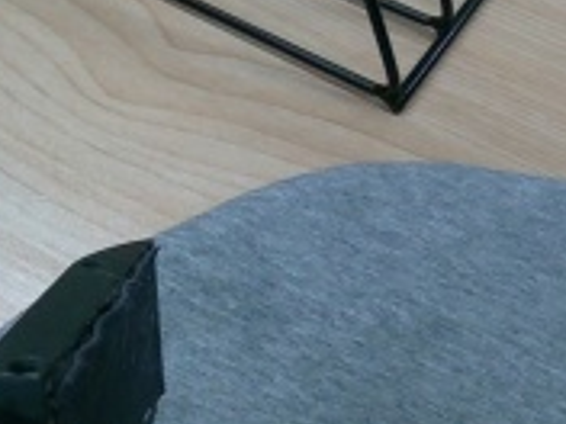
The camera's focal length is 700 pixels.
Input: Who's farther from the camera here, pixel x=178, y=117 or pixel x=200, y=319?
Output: Pixel x=178, y=117.
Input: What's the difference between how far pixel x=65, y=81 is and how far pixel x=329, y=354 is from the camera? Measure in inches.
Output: 1.9 in.
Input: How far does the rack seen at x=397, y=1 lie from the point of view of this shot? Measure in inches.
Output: 8.4 in.
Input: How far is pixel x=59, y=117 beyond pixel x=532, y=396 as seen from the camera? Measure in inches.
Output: 1.8 in.
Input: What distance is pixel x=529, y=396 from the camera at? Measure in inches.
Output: 5.7 in.
